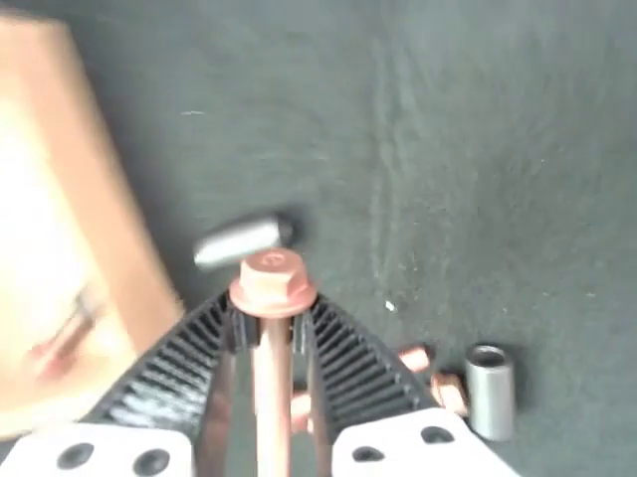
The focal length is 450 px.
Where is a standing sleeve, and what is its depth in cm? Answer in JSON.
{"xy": [491, 391], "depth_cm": 19.1}
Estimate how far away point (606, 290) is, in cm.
17.2
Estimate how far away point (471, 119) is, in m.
0.160
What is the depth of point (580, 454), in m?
0.201
